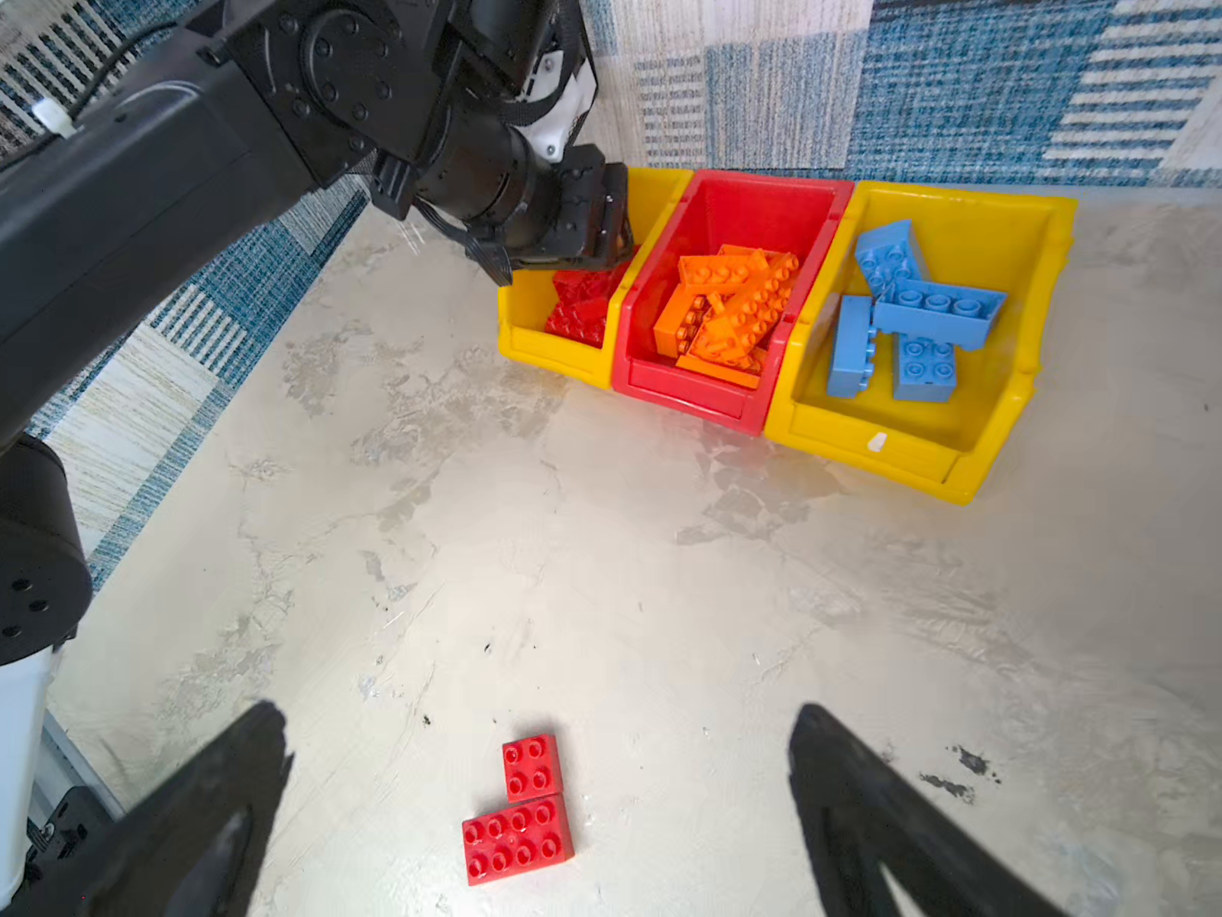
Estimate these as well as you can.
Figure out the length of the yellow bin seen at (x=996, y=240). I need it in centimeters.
18.1cm
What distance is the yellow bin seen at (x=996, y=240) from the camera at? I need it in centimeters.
33.7cm
